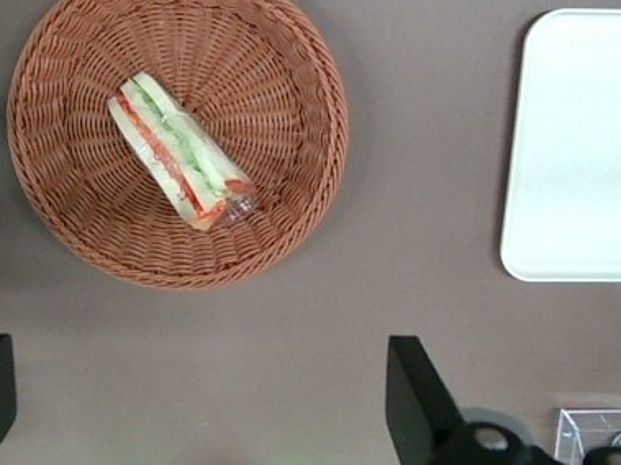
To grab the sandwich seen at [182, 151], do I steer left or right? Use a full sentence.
With respect to the fingers, the sandwich seen at [182, 151] is located on the left.

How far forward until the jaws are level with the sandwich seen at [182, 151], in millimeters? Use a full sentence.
The fingertips would draw even with the sandwich seen at [182, 151] after a forward move of 348 mm.

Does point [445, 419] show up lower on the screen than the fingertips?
Yes.

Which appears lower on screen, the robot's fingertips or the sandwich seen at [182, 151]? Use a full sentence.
In the picture, the robot's fingertips appear lower than the sandwich seen at [182, 151].

